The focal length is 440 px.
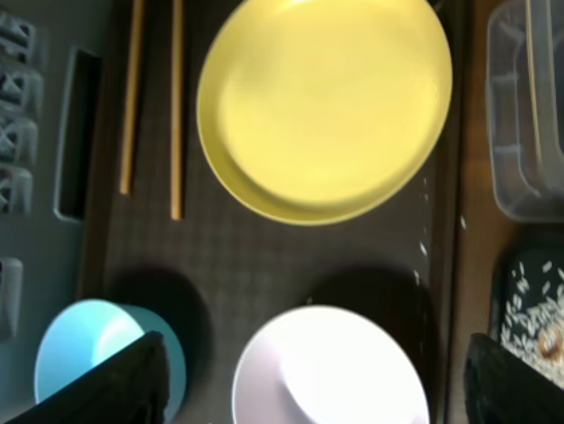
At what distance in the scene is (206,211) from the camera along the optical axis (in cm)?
34.8

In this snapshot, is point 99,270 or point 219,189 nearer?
point 219,189

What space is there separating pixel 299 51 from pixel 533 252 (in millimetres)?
214

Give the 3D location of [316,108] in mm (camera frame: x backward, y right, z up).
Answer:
(-316, 26, 76)

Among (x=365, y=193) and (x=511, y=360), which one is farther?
(x=365, y=193)

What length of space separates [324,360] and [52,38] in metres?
0.334

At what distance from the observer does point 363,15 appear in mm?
305

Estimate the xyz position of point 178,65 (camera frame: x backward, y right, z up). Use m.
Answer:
(-0.362, -0.084, 0.120)

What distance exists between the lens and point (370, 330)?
0.848 ft

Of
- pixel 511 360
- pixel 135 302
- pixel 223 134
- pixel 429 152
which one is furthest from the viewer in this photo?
pixel 135 302

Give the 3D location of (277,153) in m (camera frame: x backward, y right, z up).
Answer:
(-0.325, -0.002, 0.043)

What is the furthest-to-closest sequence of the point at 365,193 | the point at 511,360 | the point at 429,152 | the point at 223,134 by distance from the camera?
the point at 223,134 → the point at 365,193 → the point at 429,152 → the point at 511,360

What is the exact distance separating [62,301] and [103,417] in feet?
1.155

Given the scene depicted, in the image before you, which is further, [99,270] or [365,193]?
[99,270]

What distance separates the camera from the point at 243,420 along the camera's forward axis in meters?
0.279

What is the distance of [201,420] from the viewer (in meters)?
0.333

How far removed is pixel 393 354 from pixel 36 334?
0.284 m

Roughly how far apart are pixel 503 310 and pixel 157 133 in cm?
29.6

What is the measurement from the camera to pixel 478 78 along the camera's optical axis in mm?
273

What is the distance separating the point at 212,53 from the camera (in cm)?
33.7

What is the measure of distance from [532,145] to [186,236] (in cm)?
25.6

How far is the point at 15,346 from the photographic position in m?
0.347

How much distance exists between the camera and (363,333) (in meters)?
0.271
